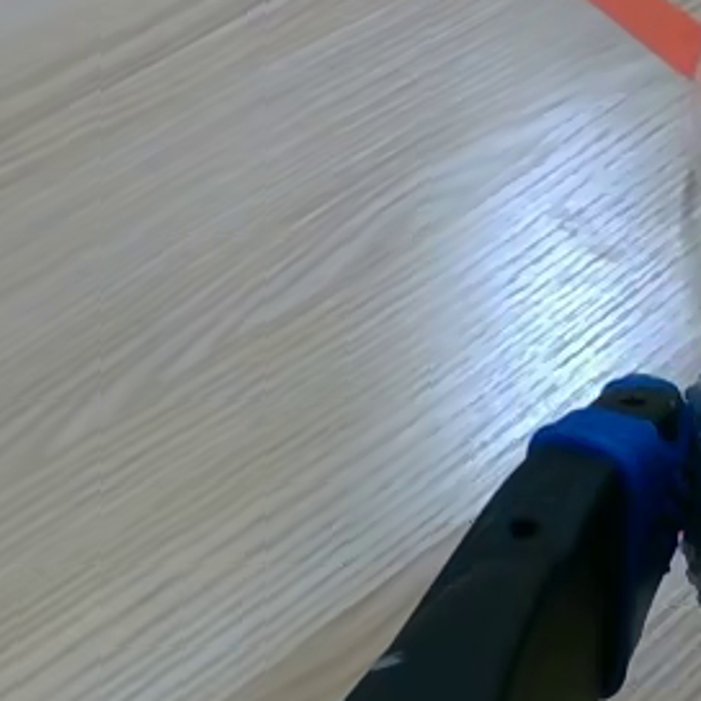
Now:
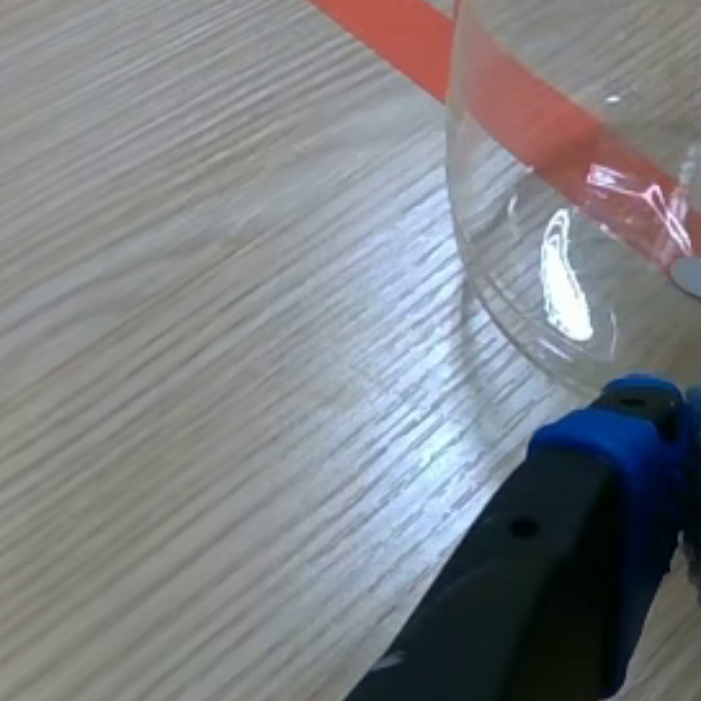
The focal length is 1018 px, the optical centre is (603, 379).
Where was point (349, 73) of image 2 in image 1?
[603, 39]
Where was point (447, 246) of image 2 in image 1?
[675, 161]
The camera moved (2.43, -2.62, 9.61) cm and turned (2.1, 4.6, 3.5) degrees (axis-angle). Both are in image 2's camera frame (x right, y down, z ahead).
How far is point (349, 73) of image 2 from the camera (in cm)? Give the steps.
Same point in image 1: (603, 39)
Lens distortion: small
Corrected for the turn = (603, 39) rotated by (-2.1, -4.6, -3.5) degrees = (502, 82)
Parallax in x = 502 - 349 = 153 px
Pixels from centre = 502 - 603 = -101 px
Depth = (focal length · move right - pixels from centre · move ahead) / parallax = (1018 · 2.43 - (-101) · 9.61) / 153 = (2473.74 - (-970.61)) / 153 = 3444.35 / 153 = 22.5 cm
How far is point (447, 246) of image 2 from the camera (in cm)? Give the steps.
Same point in image 1: (675, 161)
Lens distortion: small
Corrected for the turn = (675, 161) rotated by (-2.1, -4.6, -3.5) degrees = (581, 199)
Parallax in x = 581 - 447 = 134 px
Pixels from centre = 581 - 603 = -22 px
Depth = (focal length · move right - pixels from centre · move ahead) / parallax = (1018 · 2.43 - (-22) · 9.61) / 134 = (2473.74 - (-211.42)) / 134 = 2685.16 / 134 = 20.0 cm
